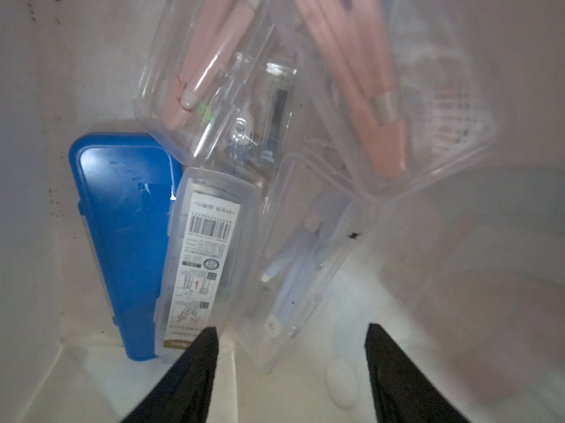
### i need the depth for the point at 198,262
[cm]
Somewhere near 12.9 centimeters.

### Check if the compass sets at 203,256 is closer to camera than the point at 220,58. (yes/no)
no

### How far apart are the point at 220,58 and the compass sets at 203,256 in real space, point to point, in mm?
Roughly 90 millimeters.

